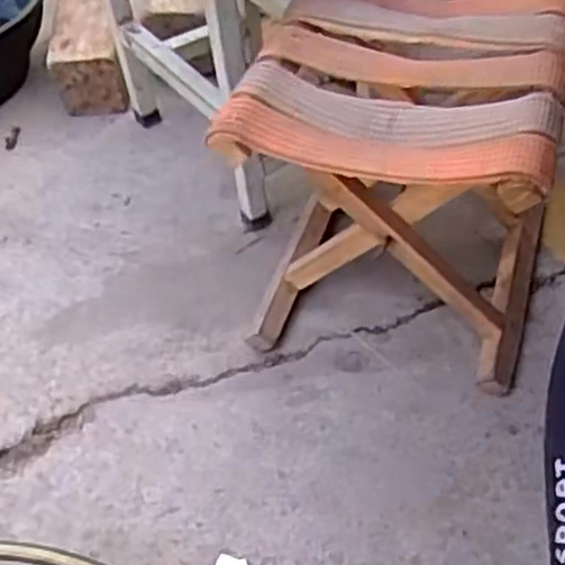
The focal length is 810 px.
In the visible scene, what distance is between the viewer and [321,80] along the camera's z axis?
711 mm

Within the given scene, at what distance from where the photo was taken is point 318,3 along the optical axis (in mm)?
779

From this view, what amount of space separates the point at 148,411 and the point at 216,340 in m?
0.106

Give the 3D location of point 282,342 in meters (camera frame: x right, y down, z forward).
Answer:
(0.001, 0.063, 0.855)

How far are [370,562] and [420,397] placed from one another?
17.7cm

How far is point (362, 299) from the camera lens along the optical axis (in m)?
0.878

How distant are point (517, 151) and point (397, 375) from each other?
0.962 ft

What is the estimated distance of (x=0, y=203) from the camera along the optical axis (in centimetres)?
103.3

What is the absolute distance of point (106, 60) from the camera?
3.544 feet

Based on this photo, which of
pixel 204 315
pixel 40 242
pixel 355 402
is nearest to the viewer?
pixel 355 402

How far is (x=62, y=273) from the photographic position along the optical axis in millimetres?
949

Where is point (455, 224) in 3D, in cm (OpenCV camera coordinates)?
(20.6, -7.0, 94.5)

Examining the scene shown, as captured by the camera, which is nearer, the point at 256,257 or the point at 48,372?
the point at 48,372

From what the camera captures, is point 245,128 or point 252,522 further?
point 252,522

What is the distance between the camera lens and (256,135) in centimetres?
64.7

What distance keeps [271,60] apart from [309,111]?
7.6 cm

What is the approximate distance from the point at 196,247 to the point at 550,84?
463mm

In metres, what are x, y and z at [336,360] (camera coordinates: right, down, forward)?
(0.057, 0.080, 0.831)

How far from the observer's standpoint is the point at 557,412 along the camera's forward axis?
336mm

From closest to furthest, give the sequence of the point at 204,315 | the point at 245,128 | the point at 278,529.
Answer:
the point at 245,128, the point at 278,529, the point at 204,315

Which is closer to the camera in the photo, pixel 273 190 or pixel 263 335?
pixel 263 335

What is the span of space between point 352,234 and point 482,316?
0.155 metres

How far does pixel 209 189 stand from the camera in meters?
1.024
